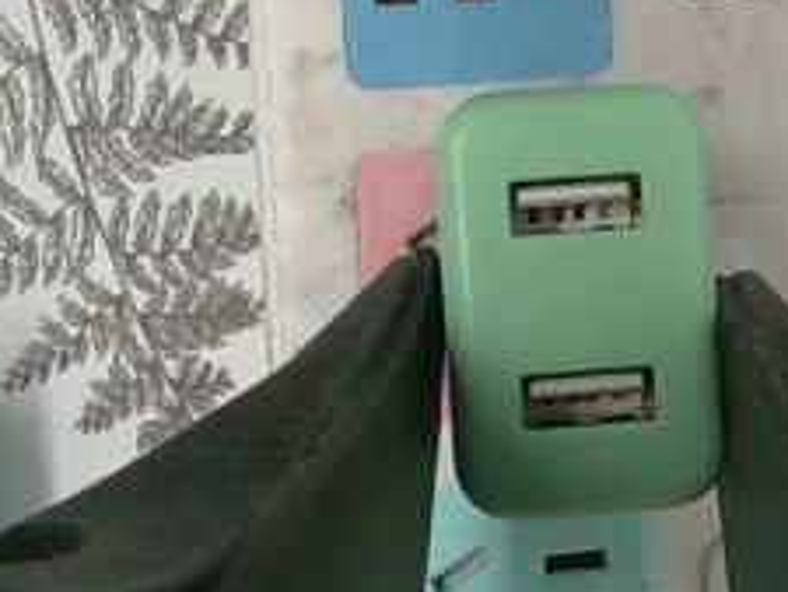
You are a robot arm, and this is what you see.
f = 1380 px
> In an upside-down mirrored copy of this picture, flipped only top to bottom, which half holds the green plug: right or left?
right
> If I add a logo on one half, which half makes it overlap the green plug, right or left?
right
